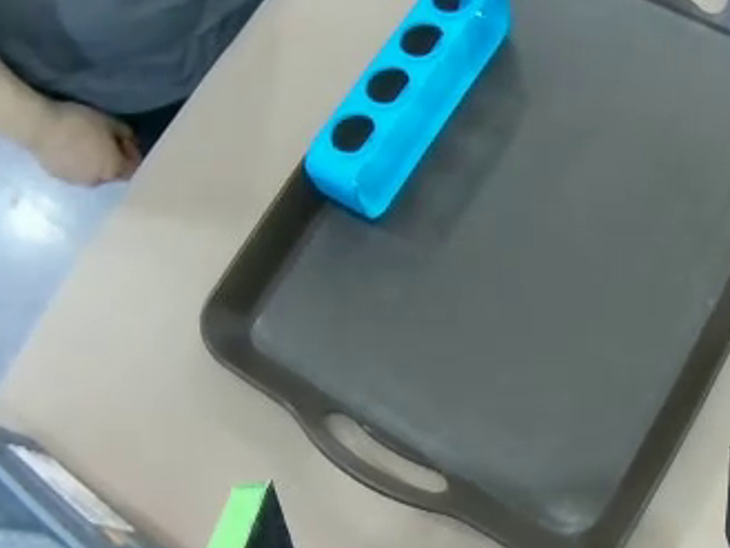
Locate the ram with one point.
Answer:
I can't see the ram here.
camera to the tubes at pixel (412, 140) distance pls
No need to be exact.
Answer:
The camera can't see the tubes from here.
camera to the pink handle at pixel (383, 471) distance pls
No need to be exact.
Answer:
I'd need a view that shows the pink handle, and this one doesn't.
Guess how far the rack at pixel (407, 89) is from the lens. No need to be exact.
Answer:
I'd estimate 0.48 metres.
